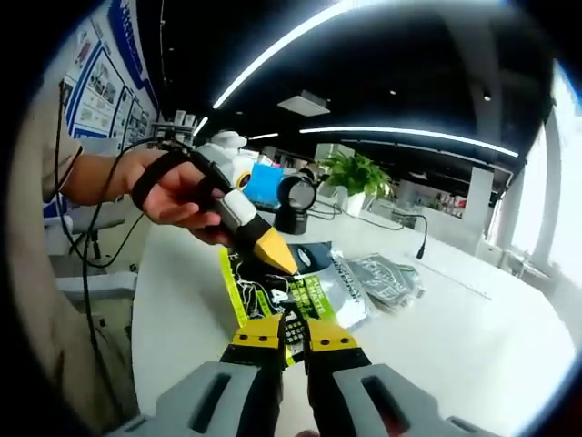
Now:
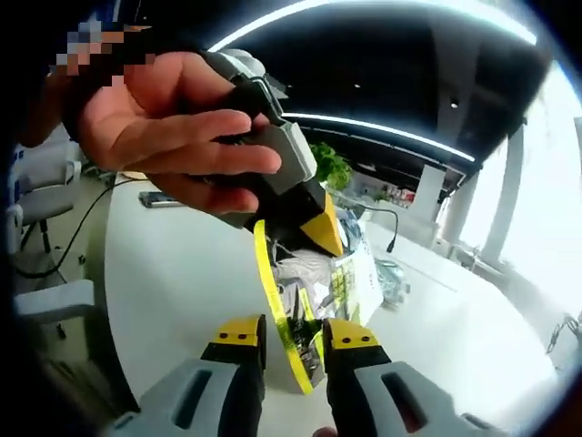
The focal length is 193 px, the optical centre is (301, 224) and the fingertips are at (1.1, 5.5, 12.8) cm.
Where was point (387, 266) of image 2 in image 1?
[404, 270]
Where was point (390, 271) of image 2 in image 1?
[405, 275]
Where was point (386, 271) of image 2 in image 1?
[401, 275]
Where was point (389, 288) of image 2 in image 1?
[395, 291]
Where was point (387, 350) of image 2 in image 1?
[367, 353]
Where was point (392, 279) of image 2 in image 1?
[404, 283]
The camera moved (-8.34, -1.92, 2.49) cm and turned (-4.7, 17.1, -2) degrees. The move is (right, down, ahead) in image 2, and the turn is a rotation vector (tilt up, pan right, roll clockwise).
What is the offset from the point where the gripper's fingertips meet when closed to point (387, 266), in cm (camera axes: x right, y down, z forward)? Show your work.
In image 1: (404, 270)
Lens distortion: large, but it has little effect on this depth
With the camera's turn undone = (404, 270) rotated by (4.7, -17.1, 2) degrees = (336, 252)
Shift in x = 336 - 387 = -51 px
Pixels from centre = 336 - 301 = 35 px
Depth = (focal length * move right - pixels from centre * move ahead) / shift = (193 * (-8.34) - 35 * 2.49) / (-51) = (-1609.62 - 87.15) / (-51) = -1696.77 / (-51) = 33.3 cm
Right of the camera: about 16.3 cm
Down from the camera: about 7.8 cm
From the fingertips = (right, down, depth) - fingertips = (16.3, 7.8, 33.3) - (1.1, 5.5, 12.8) = (15.2, 2.3, 20.5) cm
If I closed now, would that point be between the fingertips? no
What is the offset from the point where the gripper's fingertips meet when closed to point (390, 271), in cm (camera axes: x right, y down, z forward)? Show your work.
In image 1: (405, 275)
Lens distortion: large, but it has little effect on this depth
With the camera's turn undone = (405, 275) rotated by (4.7, -17.1, 2) degrees = (337, 256)
Shift in x = 337 - 390 = -53 px
Pixels from centre = 337 - 301 = 36 px
Depth = (focal length * move right - pixels from centre * move ahead) / shift = (193 * (-8.34) - 36 * 2.49) / (-53) = (-1609.62 - 89.64) / (-53) = -1699.26 / (-53) = 32.1 cm
Right of the camera: about 16.3 cm
Down from the camera: about 8.6 cm
From the fingertips = (right, down, depth) - fingertips = (16.3, 8.6, 32.1) - (1.1, 5.5, 12.8) = (15.2, 3.1, 19.3) cm
If I closed now, would that point be between the fingertips? no
